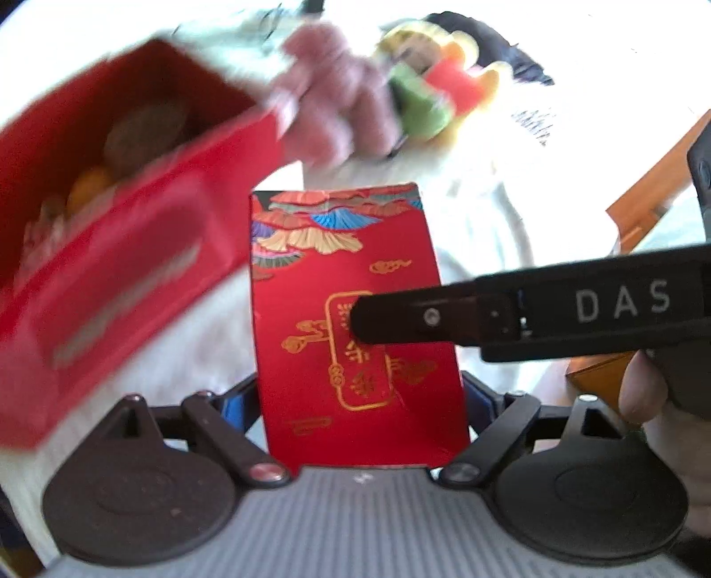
### Find the distance between the larger open red box at (x=111, y=222) and the camera. A rough figure will do.
11 cm

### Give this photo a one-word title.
Packaging

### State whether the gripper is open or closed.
The gripper is open, with its jaws apart on either side of an item.

### Estimate how far the larger open red box at (x=111, y=222) lies from point (x=601, y=231) in the physical scene. A rough figure will do.
52 cm

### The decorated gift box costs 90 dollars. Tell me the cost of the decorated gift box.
The decorated gift box costs 90 dollars.

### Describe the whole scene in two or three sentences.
A black and grey gripper is positioned at a red box decorated with gold designs and colourful fan shapes, above a white surface. A larger open red box with some items inside sits to the left, and a pink plush toy and a colourful doll-like toy are in the blurry background. Part of a hand and a black bar with the letters DAS are visible on the right.

